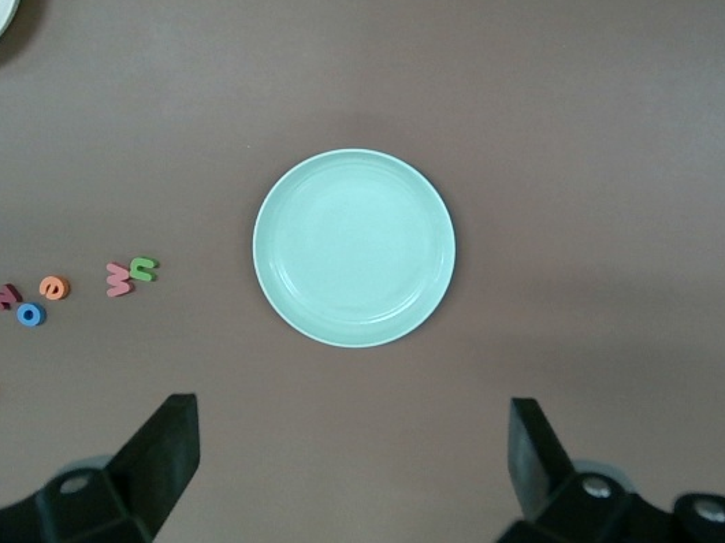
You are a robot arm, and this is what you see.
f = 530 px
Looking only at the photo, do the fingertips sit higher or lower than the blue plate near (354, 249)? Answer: lower
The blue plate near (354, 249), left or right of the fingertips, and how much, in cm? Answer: 2.5 cm left
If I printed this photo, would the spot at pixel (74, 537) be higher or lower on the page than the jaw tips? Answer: lower
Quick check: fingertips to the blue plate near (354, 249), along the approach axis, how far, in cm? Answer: 37.7 cm
